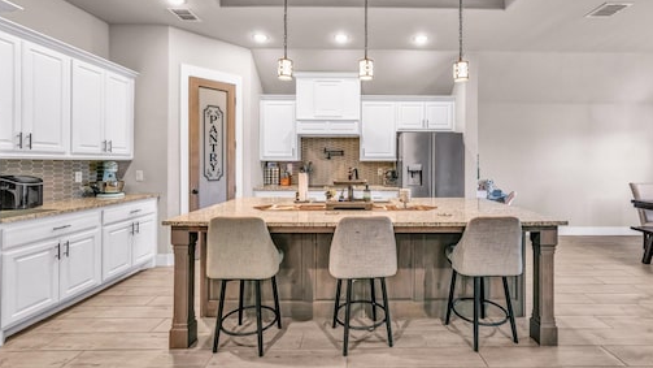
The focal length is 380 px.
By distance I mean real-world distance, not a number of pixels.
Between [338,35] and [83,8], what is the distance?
8.97 ft

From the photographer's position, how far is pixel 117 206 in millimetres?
3896

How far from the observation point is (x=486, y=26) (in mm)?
4181

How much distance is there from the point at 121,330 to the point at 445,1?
13.4 feet

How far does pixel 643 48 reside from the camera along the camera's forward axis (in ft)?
16.3

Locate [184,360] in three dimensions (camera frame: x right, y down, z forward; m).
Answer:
(-0.88, 1.11, 2.54)

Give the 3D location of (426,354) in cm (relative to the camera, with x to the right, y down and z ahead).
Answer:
(65, 109, 247)

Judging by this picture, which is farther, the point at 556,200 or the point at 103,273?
the point at 556,200

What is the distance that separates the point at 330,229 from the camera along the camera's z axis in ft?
8.20

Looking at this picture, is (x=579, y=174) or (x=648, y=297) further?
(x=579, y=174)

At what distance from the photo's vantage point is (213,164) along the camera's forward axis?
498cm

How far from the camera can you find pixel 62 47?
3455 mm

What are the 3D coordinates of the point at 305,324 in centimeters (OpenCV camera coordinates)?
(-15, 105, 296)

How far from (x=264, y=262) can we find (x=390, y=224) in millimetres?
816

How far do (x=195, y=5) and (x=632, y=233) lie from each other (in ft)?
24.5

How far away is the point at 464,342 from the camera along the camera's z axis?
260 centimetres

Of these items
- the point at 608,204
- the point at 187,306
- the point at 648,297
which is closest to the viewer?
the point at 187,306

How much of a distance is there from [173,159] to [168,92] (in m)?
0.77

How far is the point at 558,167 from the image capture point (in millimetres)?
6384

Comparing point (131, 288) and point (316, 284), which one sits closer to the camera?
point (316, 284)

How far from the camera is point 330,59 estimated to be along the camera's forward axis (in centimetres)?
545

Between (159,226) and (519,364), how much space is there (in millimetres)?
3946

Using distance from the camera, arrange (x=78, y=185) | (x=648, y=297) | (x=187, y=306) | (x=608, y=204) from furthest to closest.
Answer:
(x=608, y=204), (x=78, y=185), (x=648, y=297), (x=187, y=306)
